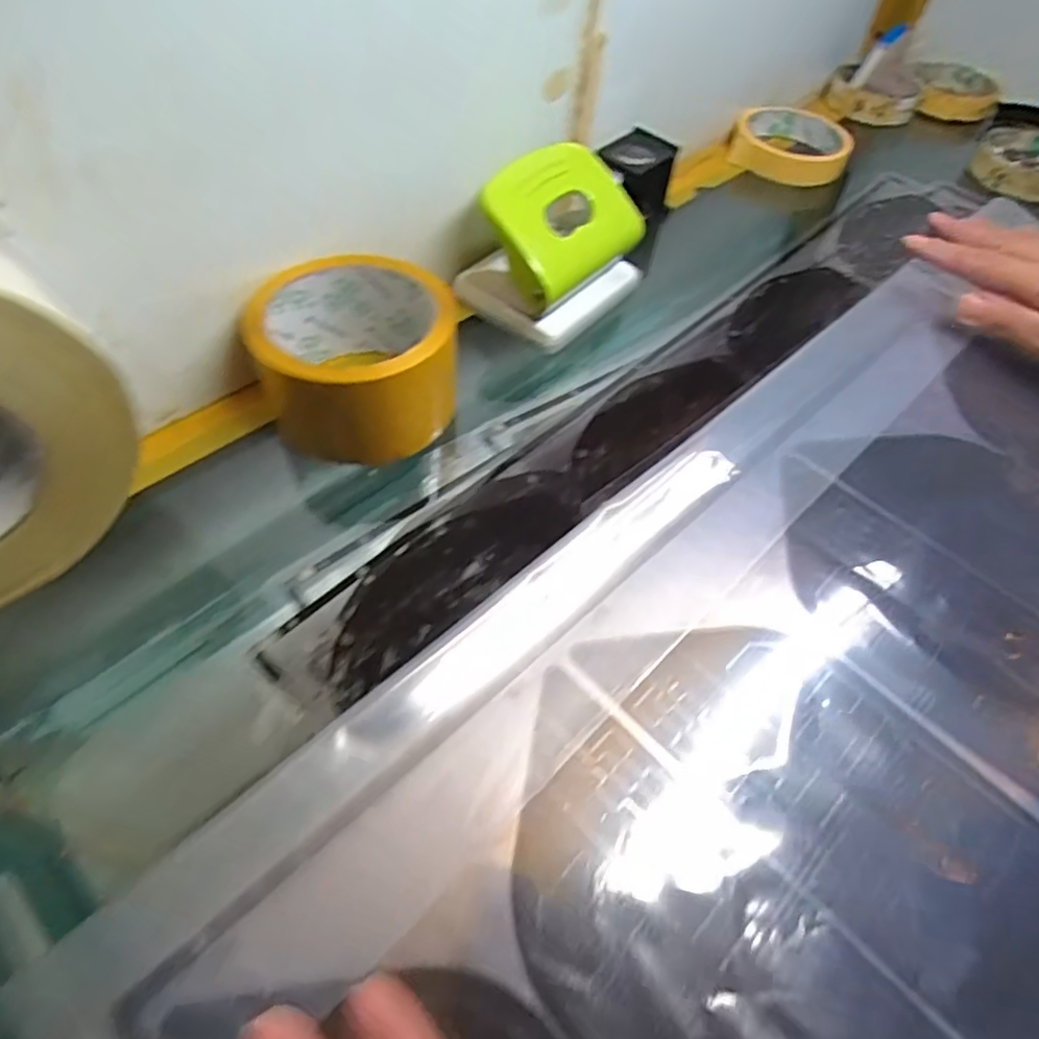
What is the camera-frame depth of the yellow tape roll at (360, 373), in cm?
32.7
